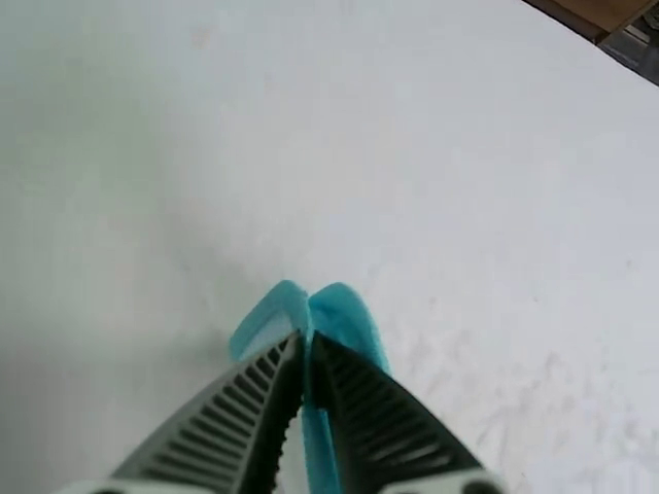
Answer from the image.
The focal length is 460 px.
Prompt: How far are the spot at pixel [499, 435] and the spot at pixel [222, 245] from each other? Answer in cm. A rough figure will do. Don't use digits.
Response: twenty-two centimetres

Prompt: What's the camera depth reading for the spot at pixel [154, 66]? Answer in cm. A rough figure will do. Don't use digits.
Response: thirty-one centimetres

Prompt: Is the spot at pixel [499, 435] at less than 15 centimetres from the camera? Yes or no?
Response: no

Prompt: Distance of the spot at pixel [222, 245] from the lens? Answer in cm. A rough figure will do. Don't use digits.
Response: thirty centimetres

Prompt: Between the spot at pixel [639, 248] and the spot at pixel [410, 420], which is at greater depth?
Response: the spot at pixel [639, 248]

